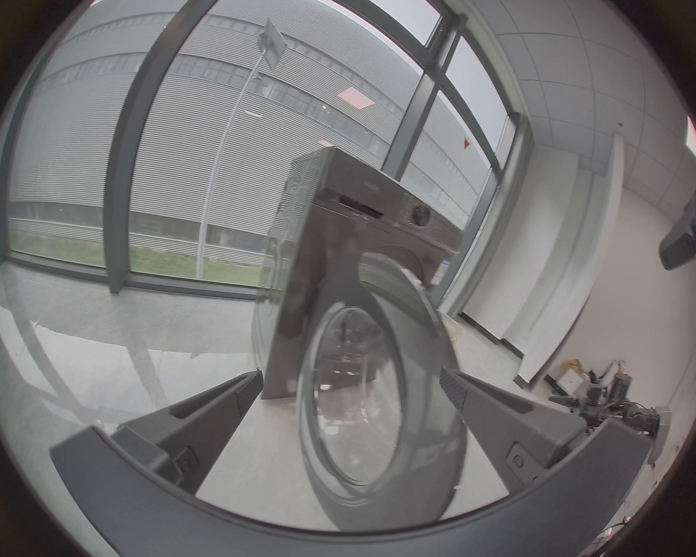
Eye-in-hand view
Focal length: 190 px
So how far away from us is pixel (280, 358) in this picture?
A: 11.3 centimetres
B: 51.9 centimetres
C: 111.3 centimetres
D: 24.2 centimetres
B
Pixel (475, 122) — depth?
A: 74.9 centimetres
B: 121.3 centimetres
B
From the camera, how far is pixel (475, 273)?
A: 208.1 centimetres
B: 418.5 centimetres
A
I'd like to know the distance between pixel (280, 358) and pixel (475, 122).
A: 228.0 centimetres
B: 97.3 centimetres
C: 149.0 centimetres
A
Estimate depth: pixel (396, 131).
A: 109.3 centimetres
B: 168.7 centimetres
A
